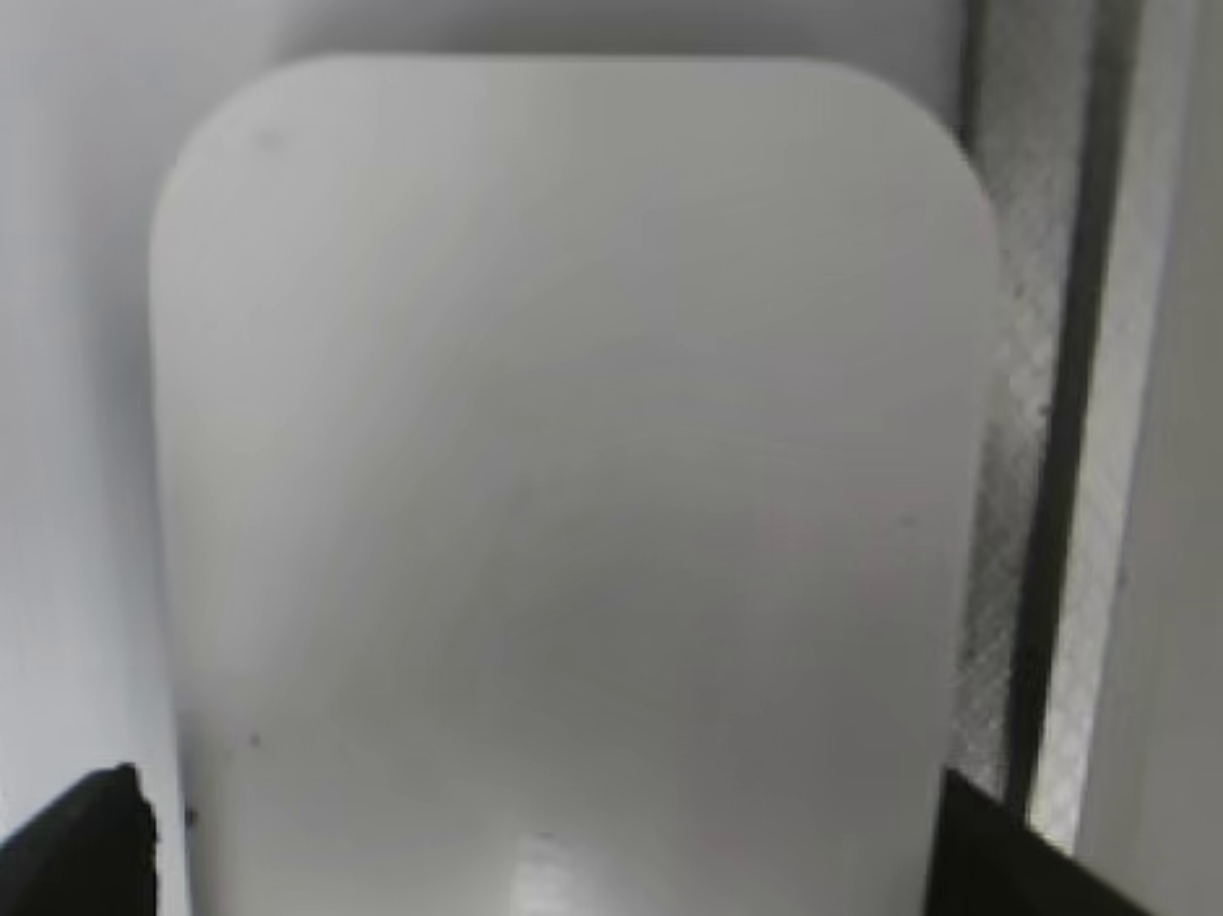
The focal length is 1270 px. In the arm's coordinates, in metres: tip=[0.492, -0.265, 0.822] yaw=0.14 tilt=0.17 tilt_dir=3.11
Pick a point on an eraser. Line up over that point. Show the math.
Eraser: at (565, 649)
Where the gripper would land: (503, 845)
Offset right in the image ≈ 0.007 m
Offset up in the image ≈ 0.028 m
Image right, in the arm's axes = (cos(yaw), sin(yaw)) = (cos(0.14), sin(0.14)) = (0.990, 0.140)
Image up, in the arm's axes = (-sin(yaw), cos(yaw)) = (-0.140, 0.990)
Move = offset right × image right + offset up × image up = 0.007 × (0.990, 0.140) + 0.028 × (-0.140, 0.990) = (0.003, 0.029) m
New position = tip + move = (0.492, -0.265) + (0.003, 0.029) = (0.495, -0.236) m
Distance to move = √(0.003² + 0.029²) = 0.029 m
Already lined up (within 0.02 m)? 0.029 ≥ 0.02, so no
